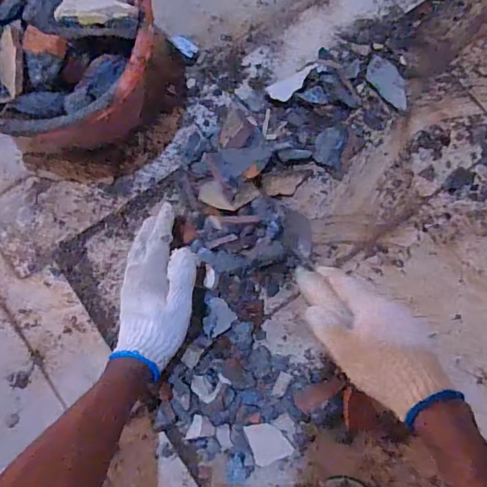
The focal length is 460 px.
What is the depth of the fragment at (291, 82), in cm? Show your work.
Edges: (268, 95), (318, 65)
True size ≈ 7.7 cm
Apparent size = √((318 - 268)² + (95 - 65)²) = 58 px
Depth = focal length × true size / apparent size = 460 × 7.7 / 58 = 61.1 cm
